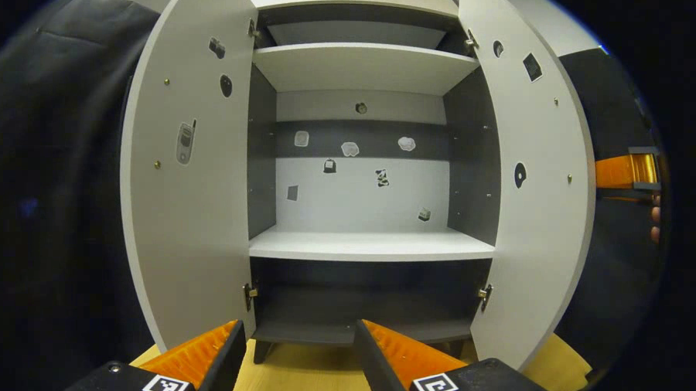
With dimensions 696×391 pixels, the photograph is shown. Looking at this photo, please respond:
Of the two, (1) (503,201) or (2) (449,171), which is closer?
(1) (503,201)

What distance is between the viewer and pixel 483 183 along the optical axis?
476 millimetres

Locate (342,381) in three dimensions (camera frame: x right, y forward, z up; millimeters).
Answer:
(15, 375, -431)

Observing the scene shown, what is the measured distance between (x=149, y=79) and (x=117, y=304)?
765 millimetres

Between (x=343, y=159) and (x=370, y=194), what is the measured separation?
0.13m

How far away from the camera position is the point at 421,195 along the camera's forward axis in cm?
67.3

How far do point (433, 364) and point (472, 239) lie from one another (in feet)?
1.53

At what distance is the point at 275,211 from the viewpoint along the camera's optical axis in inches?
25.39

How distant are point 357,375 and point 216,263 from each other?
411mm

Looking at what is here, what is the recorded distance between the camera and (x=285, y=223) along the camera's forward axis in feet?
2.14

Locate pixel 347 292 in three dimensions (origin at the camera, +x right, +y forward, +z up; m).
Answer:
(0.007, 0.585, -0.278)

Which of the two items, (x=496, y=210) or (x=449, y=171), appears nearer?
(x=496, y=210)

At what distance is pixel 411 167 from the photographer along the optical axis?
26.22 inches

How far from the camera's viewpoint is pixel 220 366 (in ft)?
0.24

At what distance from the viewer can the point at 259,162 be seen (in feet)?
1.62

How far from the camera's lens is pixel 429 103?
66.2 cm

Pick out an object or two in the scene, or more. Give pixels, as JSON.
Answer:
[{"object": "white cabinet", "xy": [370, 244]}]

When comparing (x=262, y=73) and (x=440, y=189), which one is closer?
(x=262, y=73)
